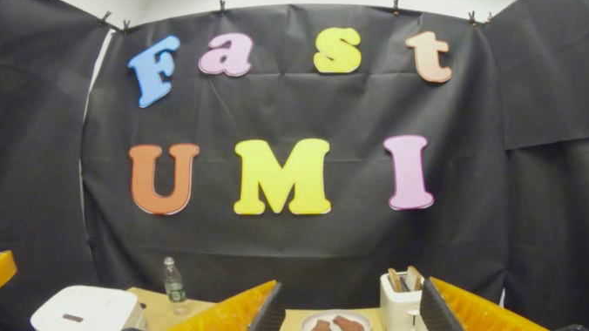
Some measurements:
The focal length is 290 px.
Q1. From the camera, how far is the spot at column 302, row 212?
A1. about 99.9 cm

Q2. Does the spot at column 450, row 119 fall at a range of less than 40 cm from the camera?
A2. no

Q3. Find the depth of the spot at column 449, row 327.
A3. about 8.2 cm

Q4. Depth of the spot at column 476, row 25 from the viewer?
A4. about 101.0 cm

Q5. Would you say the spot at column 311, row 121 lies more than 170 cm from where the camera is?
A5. no

